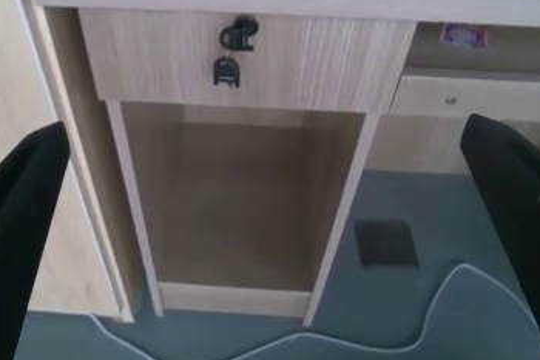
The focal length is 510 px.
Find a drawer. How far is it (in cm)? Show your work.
Position in the image: (324, 62)
Edges: (89, 54), (401, 67)
Size in the image = sqrt((401 - 89)**2 + (67 - 54)**2) = 312 px
Actual size ~ 28.4 cm
Distance = focal length * actual size / size in the image = 510 * 28.4 / 312 = 46.4 cm
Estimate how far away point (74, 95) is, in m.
0.529
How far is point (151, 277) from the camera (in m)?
0.812
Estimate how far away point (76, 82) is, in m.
0.528
